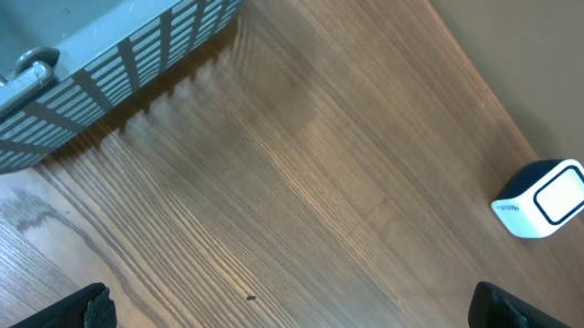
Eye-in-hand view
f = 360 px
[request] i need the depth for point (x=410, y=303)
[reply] 21.2 in
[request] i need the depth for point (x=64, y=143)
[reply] 15.6 in
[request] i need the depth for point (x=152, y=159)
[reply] 17.5 in
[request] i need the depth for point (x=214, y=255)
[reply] 18.1 in
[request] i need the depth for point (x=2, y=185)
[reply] 15.6 in
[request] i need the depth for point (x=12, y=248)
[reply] 15.6 in
